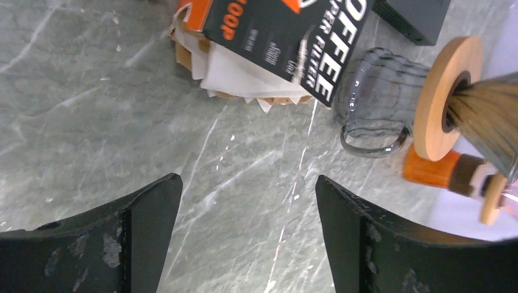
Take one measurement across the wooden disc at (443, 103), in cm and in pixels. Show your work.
True size ~ 11.1 cm
Endpoints: (424, 158), (467, 37)
Size in pixels = sqrt((467 - 424)**2 + (158 - 37)**2) = 128 px
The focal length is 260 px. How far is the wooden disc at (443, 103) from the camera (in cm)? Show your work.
Distance from the camera = focal length * true size / size in pixels = 260 * 11.1 / 128 = 22.5 cm
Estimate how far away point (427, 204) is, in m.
0.667
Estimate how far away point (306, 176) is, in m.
0.321
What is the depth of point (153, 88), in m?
0.183
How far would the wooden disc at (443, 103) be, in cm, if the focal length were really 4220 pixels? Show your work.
Distance from the camera = focal length * true size / size in pixels = 4220 * 11.1 / 128 = 366.0 cm
